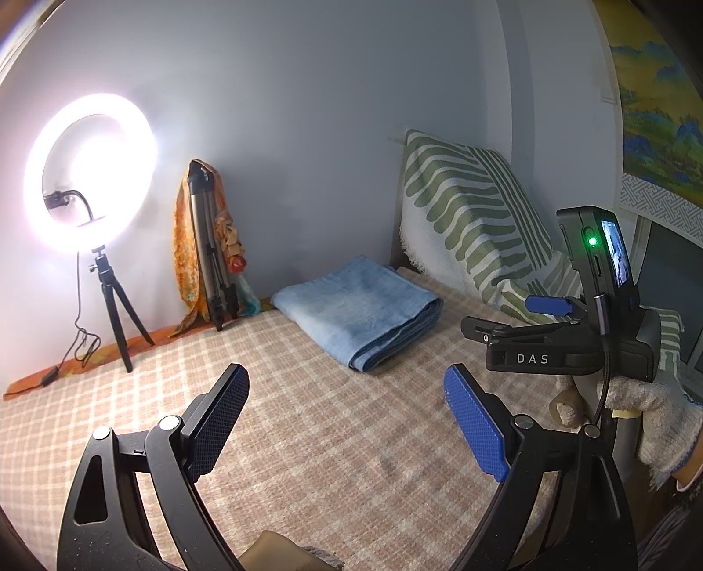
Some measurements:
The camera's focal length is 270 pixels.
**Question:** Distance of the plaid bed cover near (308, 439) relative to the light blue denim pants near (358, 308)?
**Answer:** The vector from the light blue denim pants near (358, 308) to the plaid bed cover near (308, 439) has a length of 0.271 m.

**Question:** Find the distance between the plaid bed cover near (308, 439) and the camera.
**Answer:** The photo places the plaid bed cover near (308, 439) at a depth of 0.277 m.

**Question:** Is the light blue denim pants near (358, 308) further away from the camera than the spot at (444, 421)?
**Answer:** Yep

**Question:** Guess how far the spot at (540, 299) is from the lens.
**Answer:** Seen from the camera, the spot at (540, 299) lies at a depth of 0.226 m.

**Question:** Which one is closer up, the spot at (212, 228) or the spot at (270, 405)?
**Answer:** Comparing the spot at (212, 228) and the spot at (270, 405), the smaller distance from the camera belongs to the spot at (270, 405).

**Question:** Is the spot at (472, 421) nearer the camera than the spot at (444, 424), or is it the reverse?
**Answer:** Of the spot at (472, 421) and the spot at (444, 424), the one in front from the camera's view is the spot at (472, 421).

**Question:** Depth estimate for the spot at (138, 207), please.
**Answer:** The range from the camera to the spot at (138, 207) is 0.373 m.

